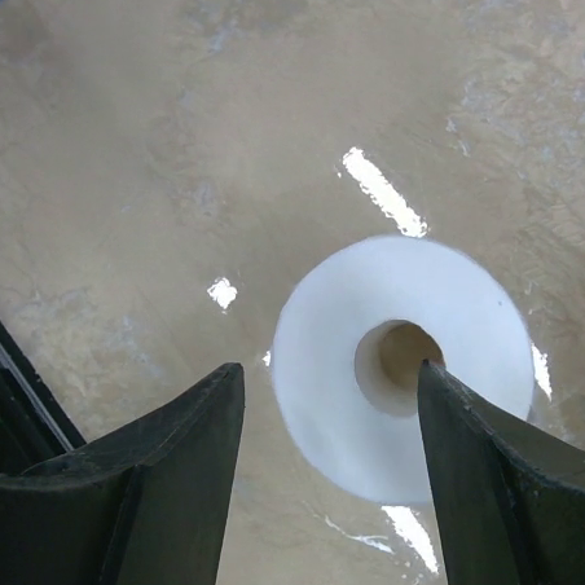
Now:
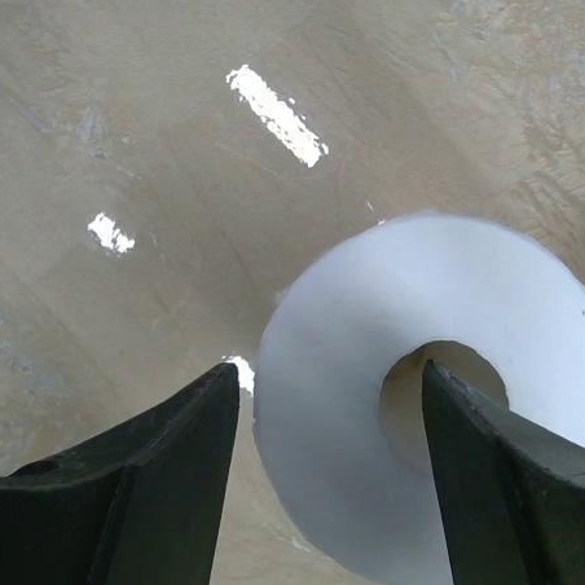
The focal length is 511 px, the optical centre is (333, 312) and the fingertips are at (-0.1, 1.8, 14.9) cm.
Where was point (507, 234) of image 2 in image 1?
[454, 253]
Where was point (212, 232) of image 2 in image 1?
[280, 267]
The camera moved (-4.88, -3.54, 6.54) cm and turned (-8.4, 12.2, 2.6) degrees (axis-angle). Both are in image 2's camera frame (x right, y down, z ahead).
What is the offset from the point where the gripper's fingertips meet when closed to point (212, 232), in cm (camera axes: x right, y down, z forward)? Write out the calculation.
In image 1: (280, 267)
Lens distortion: small
Without the rotation = (280, 267) rotated by (8.4, -12.2, -2.6) degrees = (159, 191)
Disparity in x = 159 - 212 = -53 px
Pixels from centre = 159 - 333 = -174 px
Depth = (focal length × move right - pixels from centre × move ahead) / disparity = (511 × (-4.88) - (-174) × 6.54) / (-53) = (-2493.68 - (-1137.96)) / (-53) = -1355.72 / (-53) = 25.6 cm
Right of the camera = (x - centre x) × depth / focal length = (212 - 333) × 25.6 / 511 = -6.1 cm
Down from the camera = (y - centre y) × depth / focal length = (232 - 312) × 25.6 / 511 = -4.0 cm
Offset = (right, down, depth) - fingertips = (-6.1, -4.0, 25.6) - (-0.1, 1.8, 14.9) = (-6.0, -5.8, 10.7) cm
Between the fingers? no
